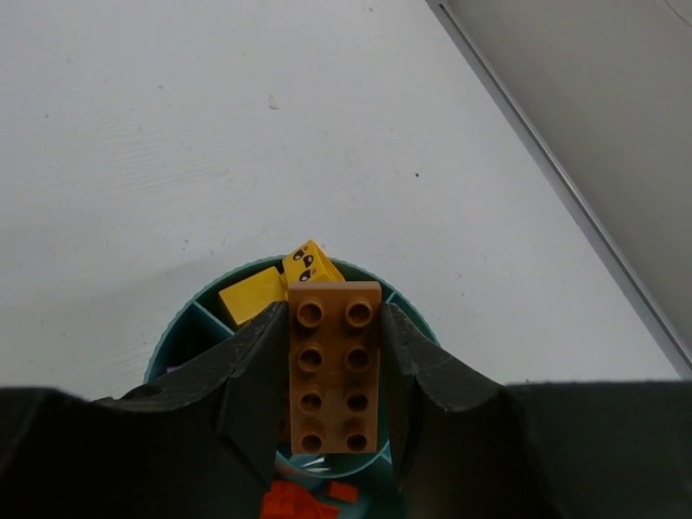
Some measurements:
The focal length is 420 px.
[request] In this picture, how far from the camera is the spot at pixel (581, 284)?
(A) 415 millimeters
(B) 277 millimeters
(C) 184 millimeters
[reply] A
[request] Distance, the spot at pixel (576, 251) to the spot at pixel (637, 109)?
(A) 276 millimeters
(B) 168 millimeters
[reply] B
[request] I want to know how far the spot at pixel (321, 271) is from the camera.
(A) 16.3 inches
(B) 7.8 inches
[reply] B
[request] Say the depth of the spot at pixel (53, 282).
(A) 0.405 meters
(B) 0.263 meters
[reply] B
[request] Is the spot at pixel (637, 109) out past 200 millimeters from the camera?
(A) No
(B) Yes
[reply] B
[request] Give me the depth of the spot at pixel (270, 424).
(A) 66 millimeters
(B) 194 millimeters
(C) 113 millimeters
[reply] C
